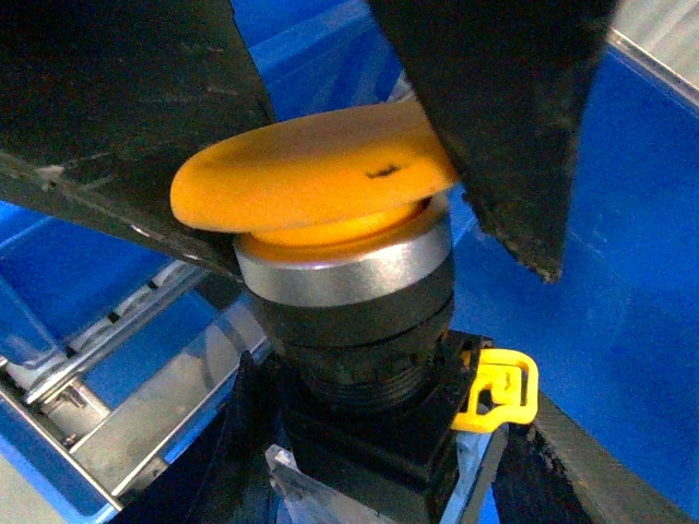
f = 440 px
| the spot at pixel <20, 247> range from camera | 192 millimeters |
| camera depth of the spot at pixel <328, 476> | 76 millimeters |
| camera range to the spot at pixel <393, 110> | 66 millimeters |
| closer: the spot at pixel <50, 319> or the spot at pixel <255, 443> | the spot at pixel <255, 443> |
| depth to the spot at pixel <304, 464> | 79 millimeters |
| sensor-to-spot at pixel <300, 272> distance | 58 millimeters |
